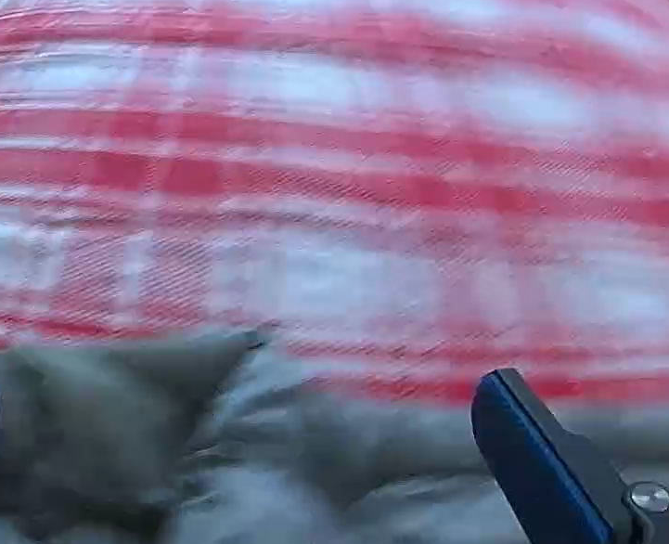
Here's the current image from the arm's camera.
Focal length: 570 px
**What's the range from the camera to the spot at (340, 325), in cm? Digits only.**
21.9

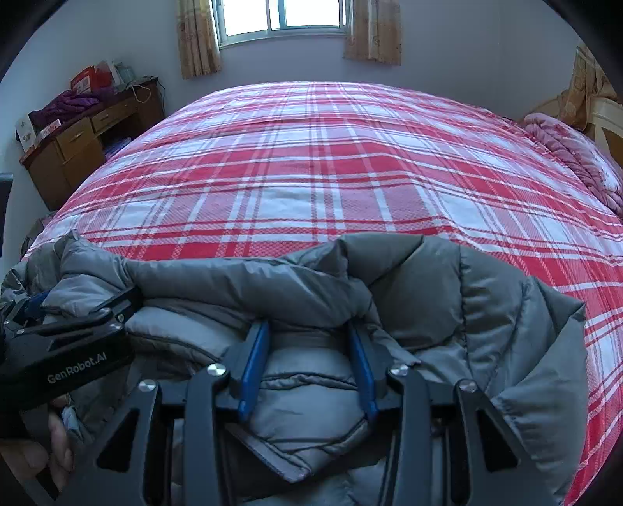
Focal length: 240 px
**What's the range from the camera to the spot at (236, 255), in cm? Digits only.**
15.2

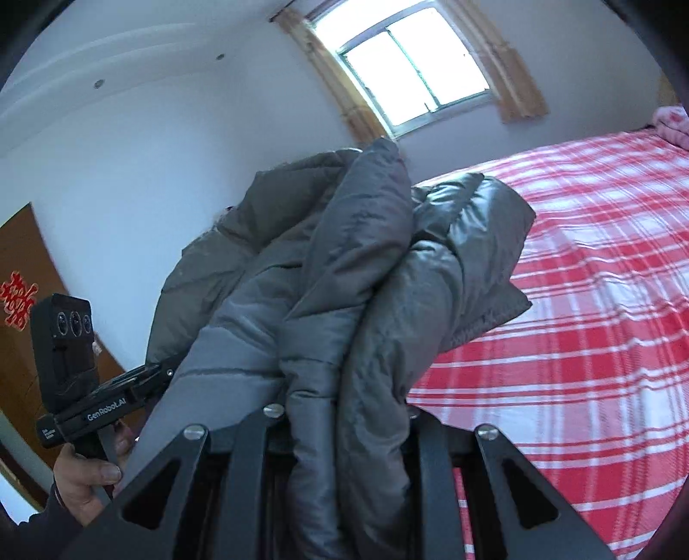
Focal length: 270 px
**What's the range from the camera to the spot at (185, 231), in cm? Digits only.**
166.3

